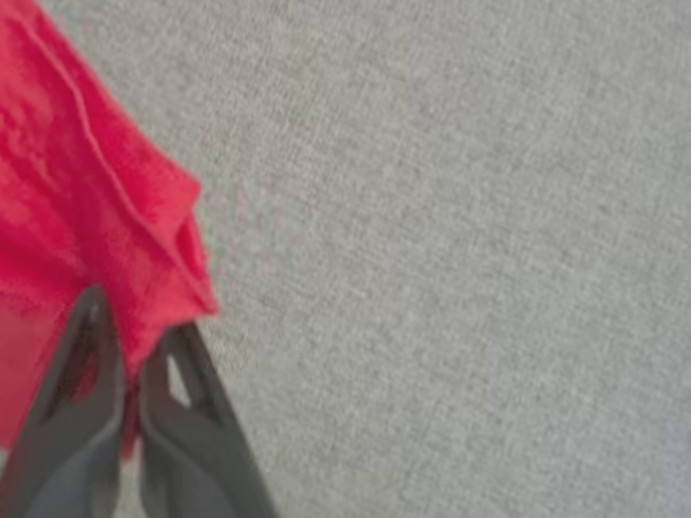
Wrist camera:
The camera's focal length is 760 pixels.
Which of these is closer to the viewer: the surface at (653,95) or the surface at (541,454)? Should be the surface at (541,454).
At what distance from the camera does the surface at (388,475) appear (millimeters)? About 212 mm from the camera.
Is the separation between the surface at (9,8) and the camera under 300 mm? yes
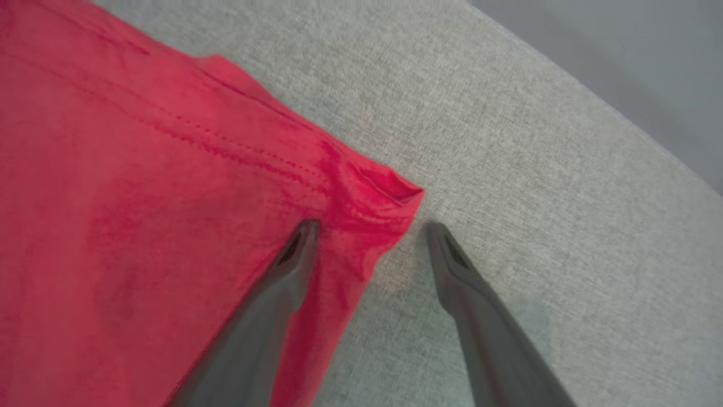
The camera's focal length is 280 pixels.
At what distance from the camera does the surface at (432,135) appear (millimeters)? About 92 mm from the camera.
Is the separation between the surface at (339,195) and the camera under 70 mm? no
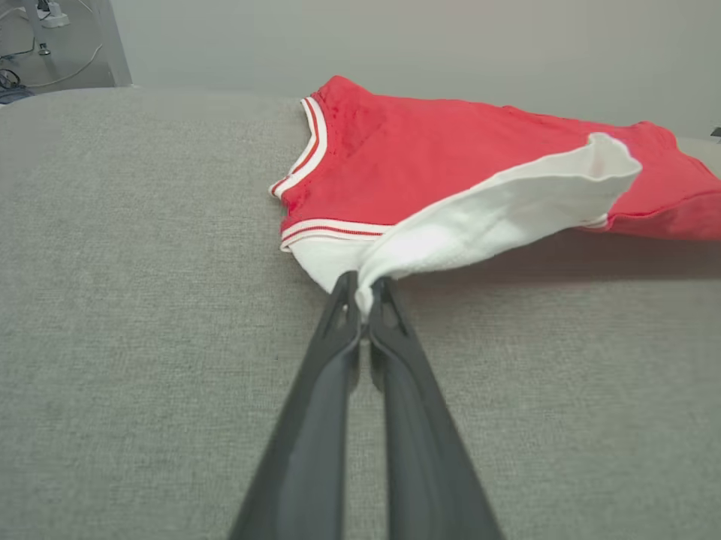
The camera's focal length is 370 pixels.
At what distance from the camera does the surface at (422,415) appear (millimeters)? About 67 mm from the camera.
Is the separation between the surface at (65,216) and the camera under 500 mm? yes
